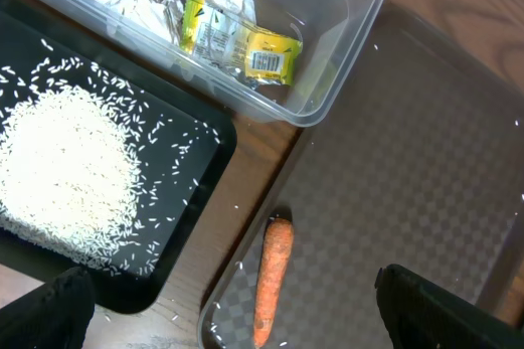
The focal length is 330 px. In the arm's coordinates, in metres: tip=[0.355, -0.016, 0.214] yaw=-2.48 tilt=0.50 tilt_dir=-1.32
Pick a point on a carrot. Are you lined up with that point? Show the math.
Carrot: at (278, 239)
Going straight down, the gripper lands at: (182, 203)
Offset right in the image ≈ 0.085 m
Offset up in the image ≈ -0.032 m
Image right, in the arm's axes = (cos(yaw), sin(yaw)) = (cos(-2.48), sin(-2.48)) = (-0.789, -0.614)
Image up, in the arm's axes = (-sin(yaw), cos(yaw)) = (0.614, -0.789)
Move = offset right × image right + offset up × image up = 0.085 × (-0.789, -0.614) + (-0.032) × (0.614, -0.789) = (-0.087, -0.027) m
Target = tip + move = (0.355, -0.016) + (-0.087, -0.027) = (0.268, -0.043) m
Distance to move = √((-0.087)² + (-0.027)²) = 0.091 m
Lined up (within 0.02 m)? 0.091 ≥ 0.02, so no
